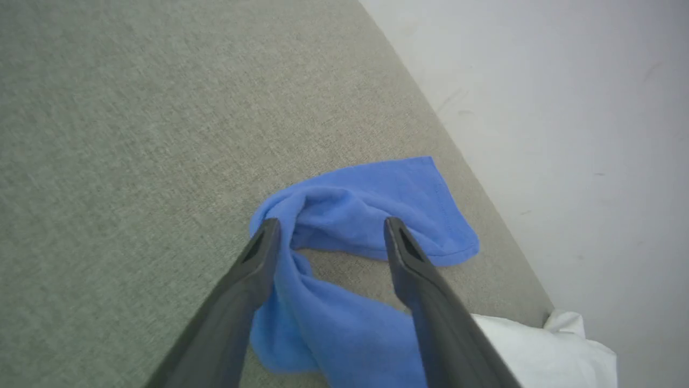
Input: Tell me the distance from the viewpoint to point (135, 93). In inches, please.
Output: 6.0
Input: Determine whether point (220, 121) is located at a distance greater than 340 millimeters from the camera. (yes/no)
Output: no
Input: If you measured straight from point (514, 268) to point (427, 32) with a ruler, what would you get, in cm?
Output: 40.6
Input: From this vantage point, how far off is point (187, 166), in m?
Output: 0.153
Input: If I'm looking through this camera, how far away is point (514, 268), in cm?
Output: 34.8
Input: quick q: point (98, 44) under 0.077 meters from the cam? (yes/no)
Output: no
